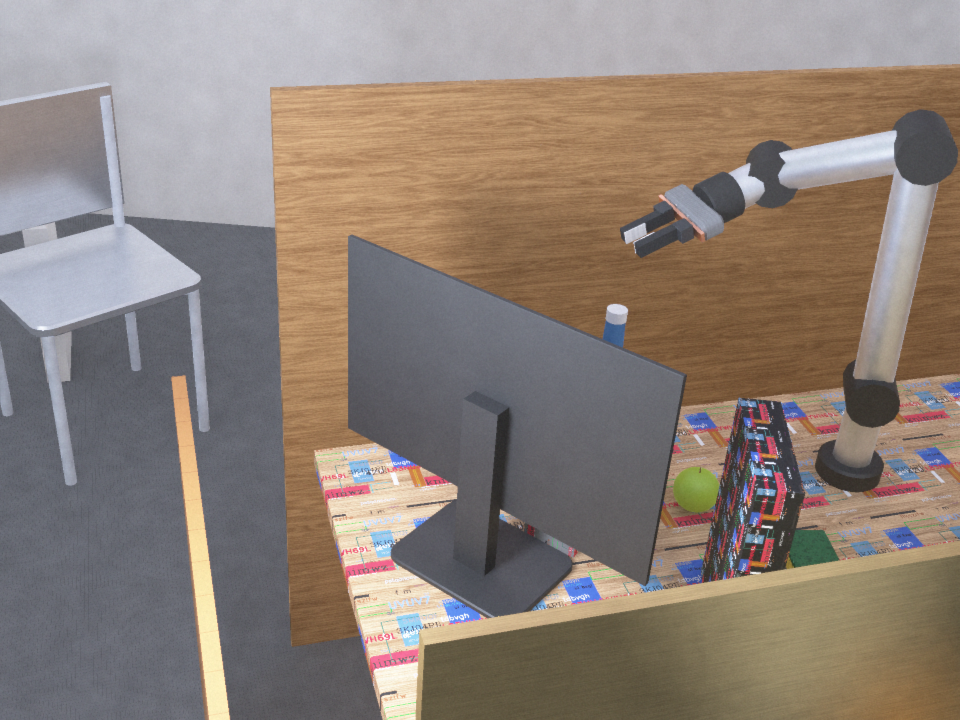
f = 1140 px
**At what distance from the camera does the monitor at column 507, row 430 appear (metres)? Leave out the unit.**
1.47

**what is the distance from camera to point column 25, row 599 minus the distance to the box at column 755, row 496
Measure in metres. Leave out the unit.**
1.21

**Which is farther away in this picture, point column 440, row 349 or point column 849, row 425?**
point column 849, row 425

**what depth is point column 156, row 670 at
Measure in metres. Leave out the unit.**
2.37

**From the camera's point of view, which is nearer: point column 617, row 457 or point column 797, row 556?**
point column 617, row 457

**So how far away from us is point column 831, row 473 in this picture (metres)? Leave out the unit.**
1.80

**How far does point column 797, row 556 sit from point column 440, row 349 (metres)? Leave out the unit.**
0.60

